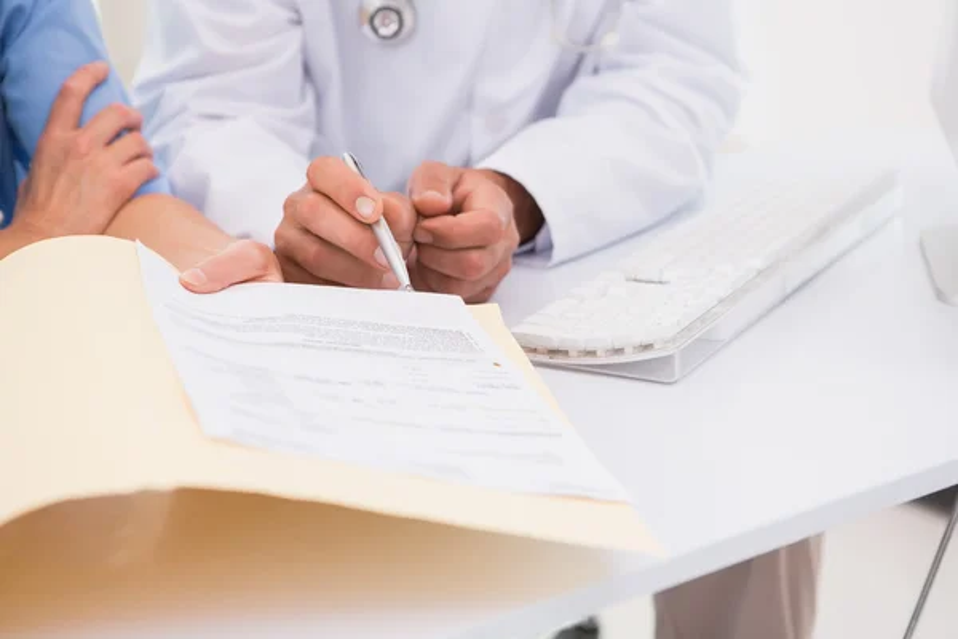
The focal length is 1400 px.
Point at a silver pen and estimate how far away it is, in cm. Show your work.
Pixel: (385, 235)
Opposite edges: (348, 154), (409, 289)
Apparent size = √((409 - 348)² + (289 - 154)²) = 148 px
Physical size ≈ 9.9 cm
Depth = focal length · physical size / apparent size = 1400 · 9.9 / 148 = 93.6 cm
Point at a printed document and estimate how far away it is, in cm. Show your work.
Pixel: (368, 384)
Opposite edges: (157, 317), (621, 489)
Apparent size = √((621 - 157)² + (489 - 317)²) = 495 px
Physical size ≈ 25.9 cm
Depth = focal length · physical size / apparent size = 1400 · 25.9 / 495 = 73.3 cm
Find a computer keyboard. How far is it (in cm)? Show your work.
Pixel: (711, 272)
Opposite edges: (542, 361), (893, 176)
Apparent size = √((893 - 542)² + (361 - 176)²) = 397 px
Physical size ≈ 27.7 cm
Depth = focal length · physical size / apparent size = 1400 · 27.7 / 397 = 97.7 cm
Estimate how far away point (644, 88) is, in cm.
126.6
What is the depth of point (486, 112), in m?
1.333
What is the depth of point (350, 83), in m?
1.342
